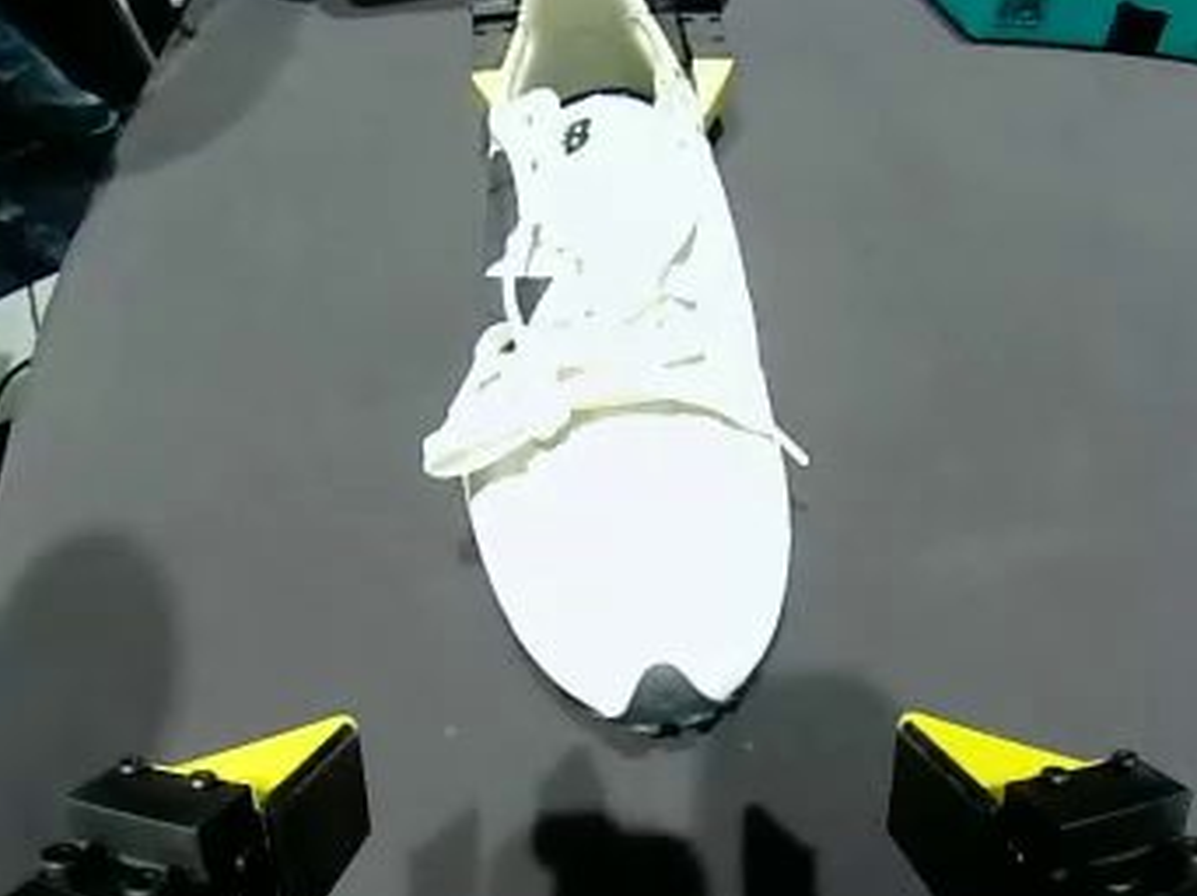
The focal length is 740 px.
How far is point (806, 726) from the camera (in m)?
0.23
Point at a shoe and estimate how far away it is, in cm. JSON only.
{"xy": [607, 439], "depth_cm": 20.7}
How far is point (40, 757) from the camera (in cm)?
22.7
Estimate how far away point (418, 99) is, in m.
0.40
